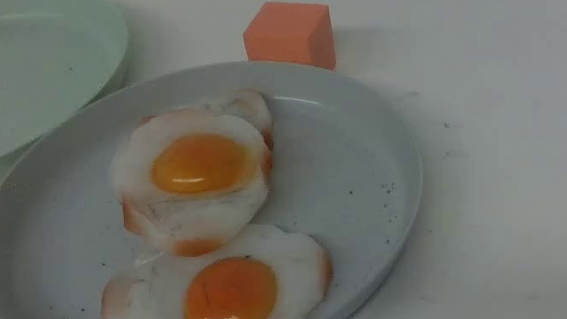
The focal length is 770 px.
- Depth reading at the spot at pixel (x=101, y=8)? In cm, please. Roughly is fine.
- ~48 cm.
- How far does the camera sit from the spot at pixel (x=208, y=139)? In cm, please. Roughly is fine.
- ~35 cm.
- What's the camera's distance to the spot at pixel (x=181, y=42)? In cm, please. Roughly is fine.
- ~47 cm.
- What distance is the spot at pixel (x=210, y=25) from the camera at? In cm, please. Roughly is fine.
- ~48 cm.
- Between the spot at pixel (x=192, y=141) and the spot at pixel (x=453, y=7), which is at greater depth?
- The spot at pixel (x=453, y=7).
